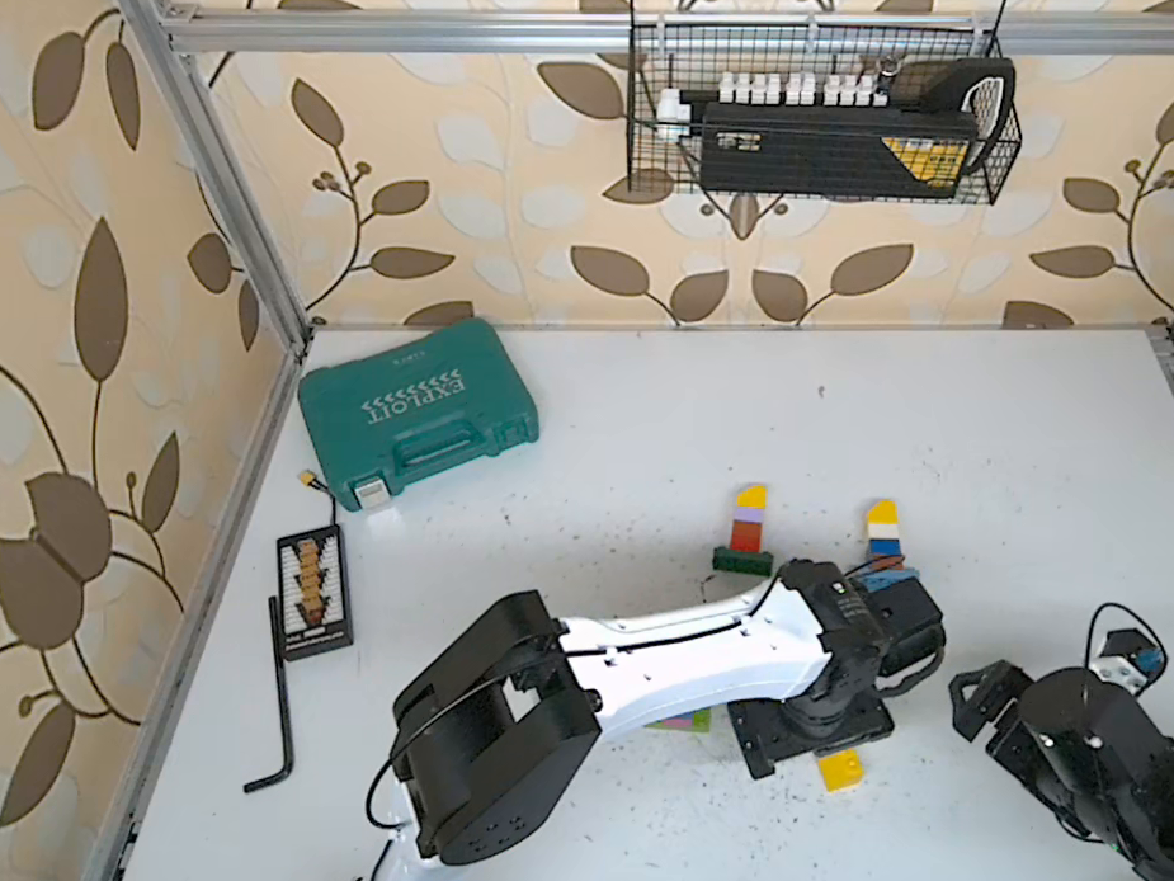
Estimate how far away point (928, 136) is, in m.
0.839
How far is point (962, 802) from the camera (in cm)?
85.2
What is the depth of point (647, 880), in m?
0.818
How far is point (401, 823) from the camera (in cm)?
54.2
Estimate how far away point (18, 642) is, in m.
0.769
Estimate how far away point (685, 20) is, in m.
0.915
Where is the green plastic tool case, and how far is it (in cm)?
(380, 420), 107.1 cm
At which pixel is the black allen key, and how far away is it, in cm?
(274, 608), 95.9 cm
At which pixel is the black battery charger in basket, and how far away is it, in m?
(927, 128), 0.828 m
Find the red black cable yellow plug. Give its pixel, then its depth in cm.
(306, 476), 107.7 cm
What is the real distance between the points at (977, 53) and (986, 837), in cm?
74.6
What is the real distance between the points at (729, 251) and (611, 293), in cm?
16.8
